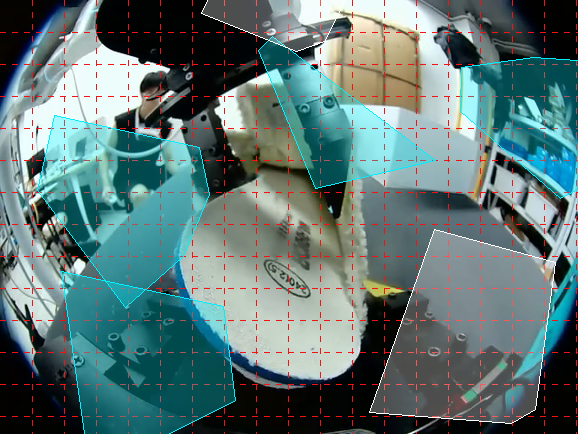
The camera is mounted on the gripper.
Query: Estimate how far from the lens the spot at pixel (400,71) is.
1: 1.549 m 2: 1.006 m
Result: 2
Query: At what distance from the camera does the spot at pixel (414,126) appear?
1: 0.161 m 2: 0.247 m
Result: 2
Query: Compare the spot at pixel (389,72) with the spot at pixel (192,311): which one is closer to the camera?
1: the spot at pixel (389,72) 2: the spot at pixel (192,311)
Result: 2
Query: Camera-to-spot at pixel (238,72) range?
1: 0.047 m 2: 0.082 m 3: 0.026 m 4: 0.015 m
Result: 2
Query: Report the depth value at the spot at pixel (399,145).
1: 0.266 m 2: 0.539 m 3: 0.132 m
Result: 1
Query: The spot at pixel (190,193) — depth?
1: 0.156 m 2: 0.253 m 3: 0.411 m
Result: 2
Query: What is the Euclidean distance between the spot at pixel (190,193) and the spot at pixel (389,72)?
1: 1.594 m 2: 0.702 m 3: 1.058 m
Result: 1
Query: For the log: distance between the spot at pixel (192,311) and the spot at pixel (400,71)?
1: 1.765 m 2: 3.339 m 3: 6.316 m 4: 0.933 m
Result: 1
